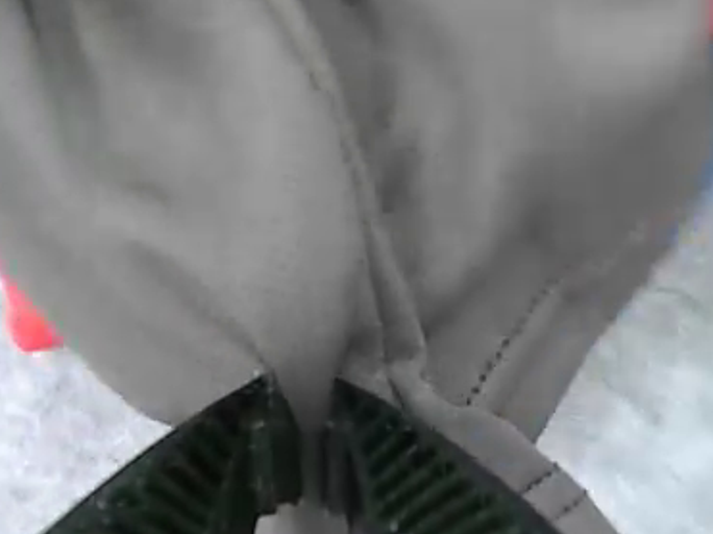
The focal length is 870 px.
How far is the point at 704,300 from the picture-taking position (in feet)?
0.676

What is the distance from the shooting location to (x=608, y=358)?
212 millimetres

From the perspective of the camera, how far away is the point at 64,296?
0.168 meters

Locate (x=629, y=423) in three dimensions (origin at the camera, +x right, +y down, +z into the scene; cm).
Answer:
(6.8, 3.9, 21.9)

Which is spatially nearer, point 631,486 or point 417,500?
point 417,500

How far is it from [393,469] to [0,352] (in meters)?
0.143

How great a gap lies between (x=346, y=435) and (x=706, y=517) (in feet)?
0.517

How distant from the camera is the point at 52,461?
0.739ft

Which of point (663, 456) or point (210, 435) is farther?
point (663, 456)

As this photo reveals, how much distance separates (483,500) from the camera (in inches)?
3.82

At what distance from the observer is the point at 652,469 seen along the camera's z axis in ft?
0.738

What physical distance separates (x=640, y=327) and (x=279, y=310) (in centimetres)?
9.9

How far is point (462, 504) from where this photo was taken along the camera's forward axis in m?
0.097

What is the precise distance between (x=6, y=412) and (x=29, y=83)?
96mm

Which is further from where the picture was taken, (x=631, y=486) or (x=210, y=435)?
(x=631, y=486)

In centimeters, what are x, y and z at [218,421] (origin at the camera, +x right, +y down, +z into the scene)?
(-1.8, 2.0, 11.3)

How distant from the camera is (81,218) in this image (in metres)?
0.162

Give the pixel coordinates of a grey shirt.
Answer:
[333, 73]
